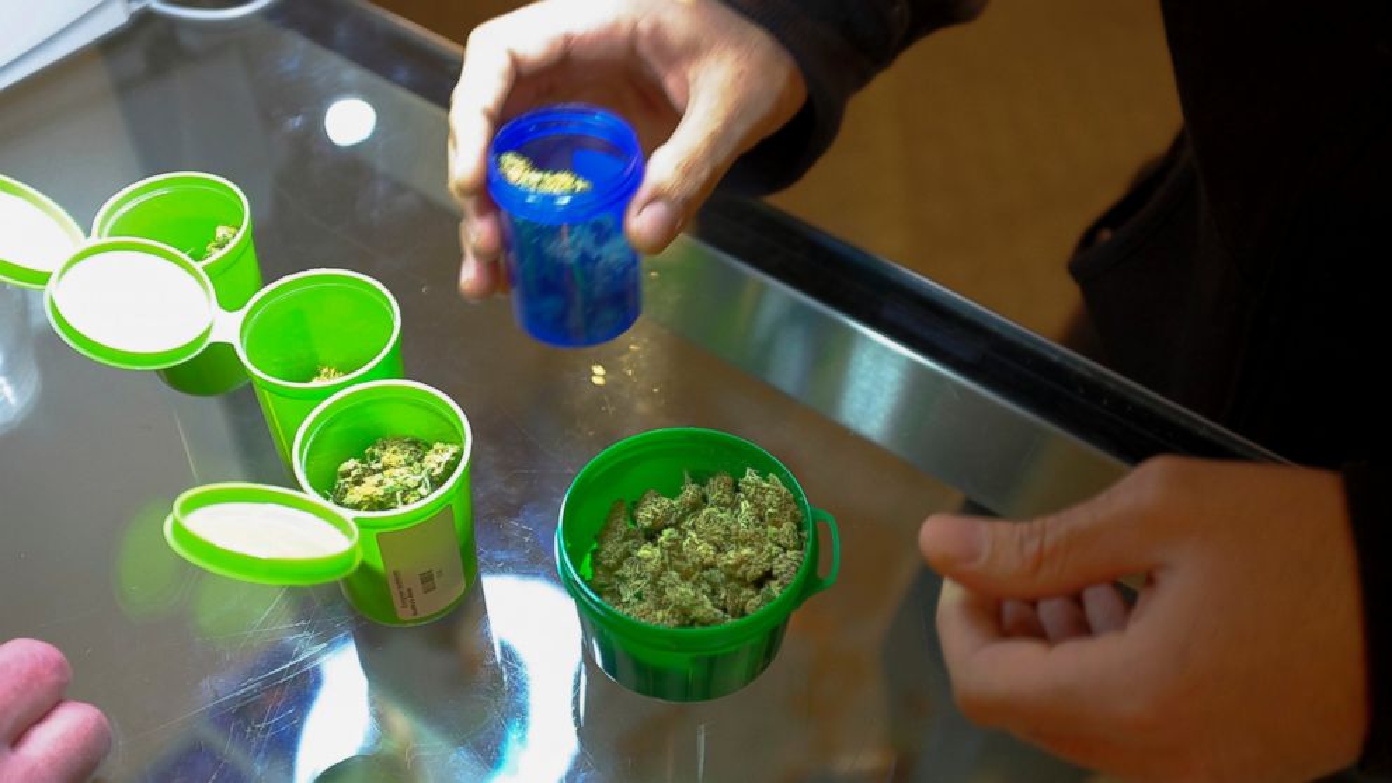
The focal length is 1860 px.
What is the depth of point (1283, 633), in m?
0.44
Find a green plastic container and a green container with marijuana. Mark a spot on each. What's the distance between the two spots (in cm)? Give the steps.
Green plastic container: at (250, 331), depth: about 53.5 cm
Green container with marijuana: at (679, 647), depth: about 48.9 cm
Offset across the image: about 15.0 cm
Depth offset = 53.5 - 48.9 = 4.6 cm
Distance = sqrt(offset across the image^2 + depth offset^2) = sqrt(15.0^2 + 4.6^2) = 15.7 cm
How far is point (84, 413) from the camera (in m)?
0.58
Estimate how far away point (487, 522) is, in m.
0.55
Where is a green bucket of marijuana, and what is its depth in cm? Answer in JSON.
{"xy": [691, 571], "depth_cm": 51.4}
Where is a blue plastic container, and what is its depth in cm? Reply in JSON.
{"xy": [570, 228], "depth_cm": 51.8}
